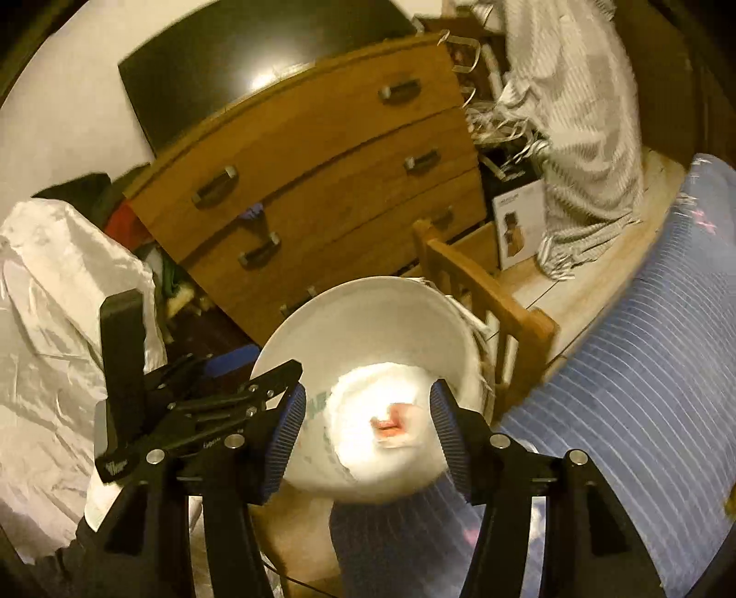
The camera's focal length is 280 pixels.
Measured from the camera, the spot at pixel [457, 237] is 76.6 cm away.
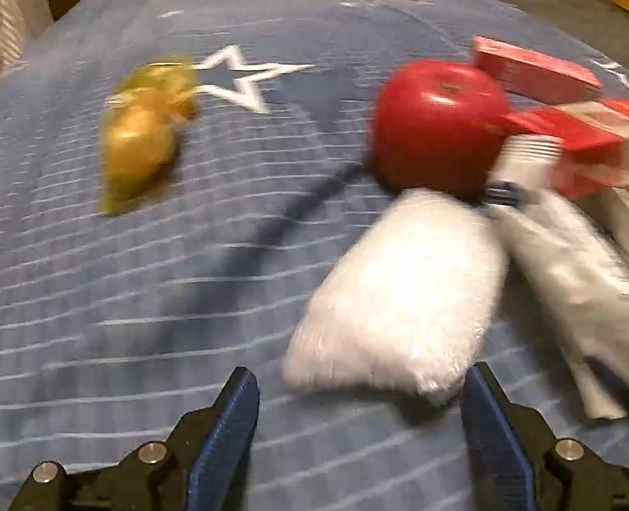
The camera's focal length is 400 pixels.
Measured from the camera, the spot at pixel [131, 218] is 16.9 cm away.
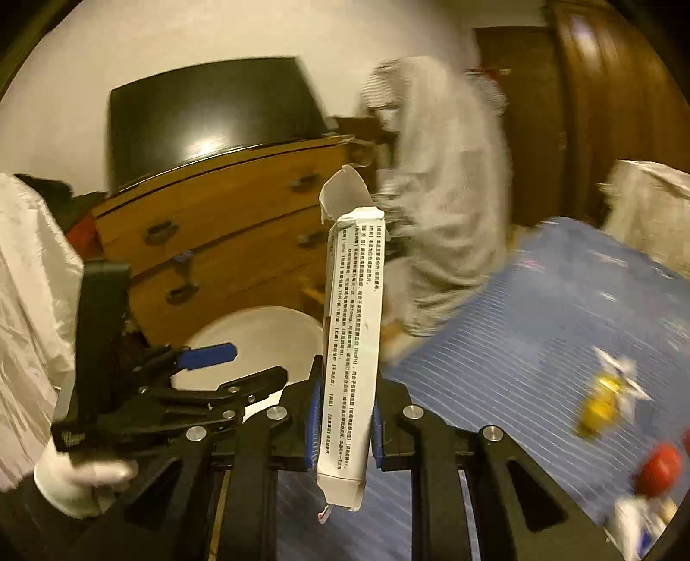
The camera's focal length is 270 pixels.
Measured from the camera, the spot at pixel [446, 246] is 108.4 cm away.
